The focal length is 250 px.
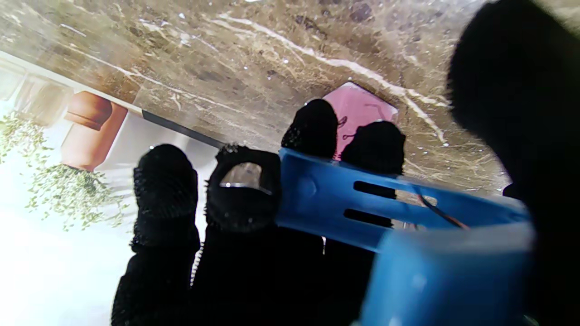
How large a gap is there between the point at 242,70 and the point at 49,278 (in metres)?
0.593

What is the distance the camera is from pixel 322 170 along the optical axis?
3.89 inches

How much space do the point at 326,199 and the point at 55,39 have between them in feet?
1.292

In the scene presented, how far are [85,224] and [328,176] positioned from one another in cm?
61.7

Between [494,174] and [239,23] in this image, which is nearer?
[239,23]

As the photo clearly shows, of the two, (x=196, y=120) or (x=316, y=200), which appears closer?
(x=316, y=200)

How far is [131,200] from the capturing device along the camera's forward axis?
1.816 ft

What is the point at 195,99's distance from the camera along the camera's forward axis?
1.129 ft

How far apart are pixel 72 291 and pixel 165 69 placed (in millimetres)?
523

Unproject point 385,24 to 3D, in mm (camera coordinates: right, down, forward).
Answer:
(59, -77, 139)

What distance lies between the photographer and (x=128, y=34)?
0.234m

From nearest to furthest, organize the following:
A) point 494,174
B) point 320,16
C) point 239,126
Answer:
point 320,16 < point 494,174 < point 239,126

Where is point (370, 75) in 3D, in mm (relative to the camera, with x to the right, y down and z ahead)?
(67, -64, 185)

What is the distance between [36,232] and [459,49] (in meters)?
0.715

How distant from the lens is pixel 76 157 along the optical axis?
0.516 meters

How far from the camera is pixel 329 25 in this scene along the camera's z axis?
0.152 m

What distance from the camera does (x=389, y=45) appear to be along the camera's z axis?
15.3cm

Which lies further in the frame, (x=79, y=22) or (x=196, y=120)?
(x=196, y=120)

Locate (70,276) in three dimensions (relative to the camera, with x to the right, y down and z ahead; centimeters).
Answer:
(-43.5, 23.7, 50.1)

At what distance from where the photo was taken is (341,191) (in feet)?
0.321

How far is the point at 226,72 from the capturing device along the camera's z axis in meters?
0.246

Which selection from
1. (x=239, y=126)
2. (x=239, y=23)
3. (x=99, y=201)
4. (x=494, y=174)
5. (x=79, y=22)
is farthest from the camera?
(x=99, y=201)

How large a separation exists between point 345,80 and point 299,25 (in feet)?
0.197
